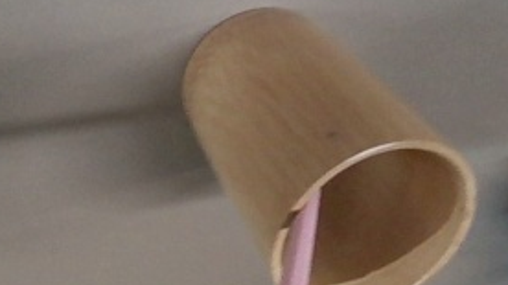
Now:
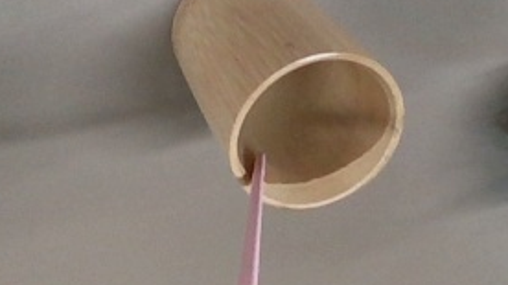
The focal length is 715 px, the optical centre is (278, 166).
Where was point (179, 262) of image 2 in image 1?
out of view
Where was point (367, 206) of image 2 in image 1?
hidden
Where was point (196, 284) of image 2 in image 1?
out of view
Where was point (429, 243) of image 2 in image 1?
out of view
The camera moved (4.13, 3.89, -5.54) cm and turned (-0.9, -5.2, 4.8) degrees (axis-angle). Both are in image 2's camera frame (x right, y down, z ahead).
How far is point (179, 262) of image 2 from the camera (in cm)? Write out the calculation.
Same point in image 1: out of view, so can't triangulate
Depth by eye: about 49.3 cm
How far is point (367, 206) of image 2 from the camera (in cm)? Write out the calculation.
Same point in image 1: hidden, so can't triangulate
Depth by eye: about 52.6 cm
